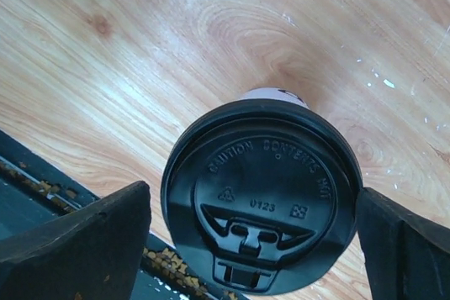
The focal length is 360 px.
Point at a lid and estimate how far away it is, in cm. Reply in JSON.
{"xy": [261, 184], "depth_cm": 14.5}
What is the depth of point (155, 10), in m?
0.235
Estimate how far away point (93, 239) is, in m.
0.101
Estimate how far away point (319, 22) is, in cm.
23.4
